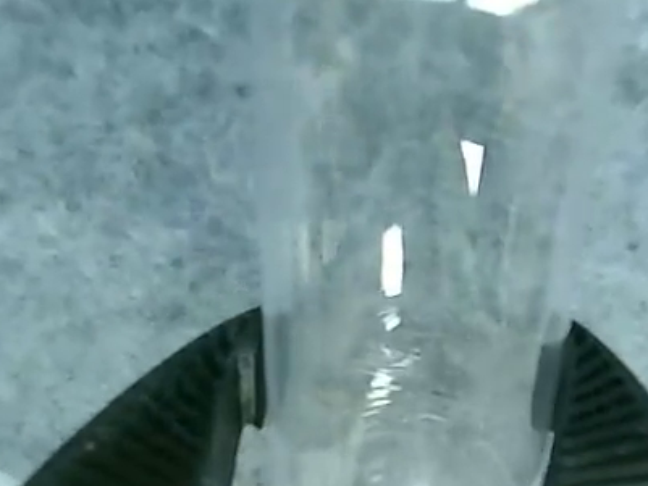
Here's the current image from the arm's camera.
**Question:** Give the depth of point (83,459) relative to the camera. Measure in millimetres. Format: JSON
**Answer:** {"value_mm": 92}

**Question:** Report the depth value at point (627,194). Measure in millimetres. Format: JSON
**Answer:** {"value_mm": 113}

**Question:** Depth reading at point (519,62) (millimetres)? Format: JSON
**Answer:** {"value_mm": 99}

